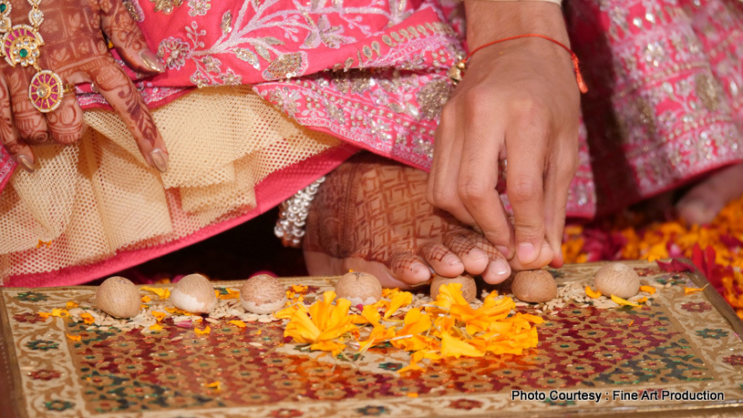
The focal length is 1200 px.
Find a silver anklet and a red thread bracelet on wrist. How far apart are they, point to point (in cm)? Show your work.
Silver anklet: at (295, 215), depth ~ 72.8 cm
Red thread bracelet on wrist: at (461, 65), depth ~ 67.8 cm
Difference across the image ~ 12.9 cm
Depth difference = 72.8 - 67.8 = 5.0 cm
Distance = sqrt(difference across the image**2 + depth difference**2) = sqrt(12.9**2 + 5.0**2) = 13.8 cm
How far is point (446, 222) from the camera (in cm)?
66.2
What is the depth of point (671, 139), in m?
0.826
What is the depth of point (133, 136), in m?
0.643
